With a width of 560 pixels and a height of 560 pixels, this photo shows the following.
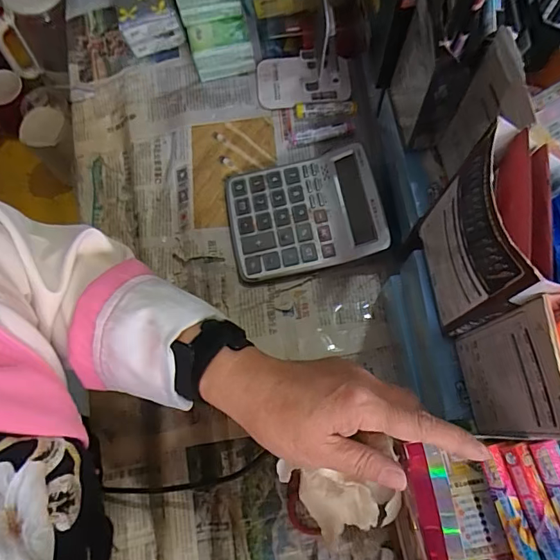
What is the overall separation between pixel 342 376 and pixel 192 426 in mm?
247

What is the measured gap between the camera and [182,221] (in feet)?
1.756

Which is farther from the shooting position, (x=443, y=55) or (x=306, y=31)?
(x=306, y=31)

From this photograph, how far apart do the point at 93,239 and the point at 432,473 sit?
306 mm

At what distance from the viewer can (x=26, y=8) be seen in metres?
0.752

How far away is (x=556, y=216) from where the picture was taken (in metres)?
0.302

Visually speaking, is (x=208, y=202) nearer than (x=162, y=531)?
No

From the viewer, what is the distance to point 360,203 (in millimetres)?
486

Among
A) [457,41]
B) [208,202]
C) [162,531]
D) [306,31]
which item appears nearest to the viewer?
[457,41]

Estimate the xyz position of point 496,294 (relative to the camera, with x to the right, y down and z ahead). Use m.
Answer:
(0.130, 0.009, 0.266)

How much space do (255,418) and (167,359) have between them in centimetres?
7.0

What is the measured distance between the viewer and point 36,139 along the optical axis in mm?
763

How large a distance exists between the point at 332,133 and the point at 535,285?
374 mm

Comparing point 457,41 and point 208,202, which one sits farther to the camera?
point 208,202

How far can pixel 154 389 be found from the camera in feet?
1.043

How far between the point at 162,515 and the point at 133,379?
0.701ft

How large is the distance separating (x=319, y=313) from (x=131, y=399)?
0.749 feet

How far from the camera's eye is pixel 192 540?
0.445 m

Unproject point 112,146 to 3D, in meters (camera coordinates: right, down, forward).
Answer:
(-0.220, -0.175, 0.591)

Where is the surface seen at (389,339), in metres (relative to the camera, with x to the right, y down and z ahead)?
(0.119, 0.064, 0.481)

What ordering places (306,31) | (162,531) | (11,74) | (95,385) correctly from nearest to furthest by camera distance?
1. (95,385)
2. (162,531)
3. (306,31)
4. (11,74)

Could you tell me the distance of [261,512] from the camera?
437 mm

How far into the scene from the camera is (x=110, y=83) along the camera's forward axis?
59.9cm
